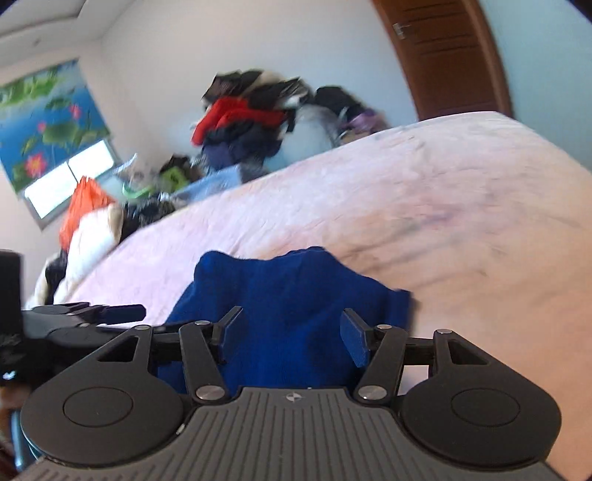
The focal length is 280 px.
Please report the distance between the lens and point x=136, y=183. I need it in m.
2.106
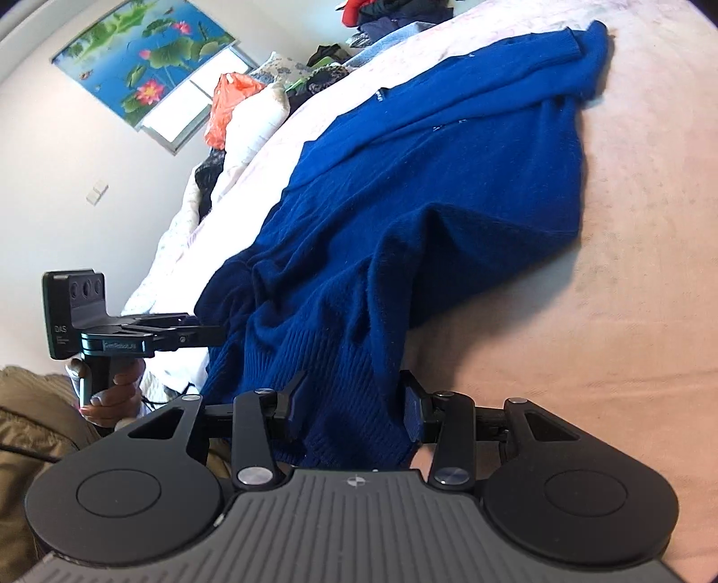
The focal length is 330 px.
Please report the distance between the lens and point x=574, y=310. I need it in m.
0.124
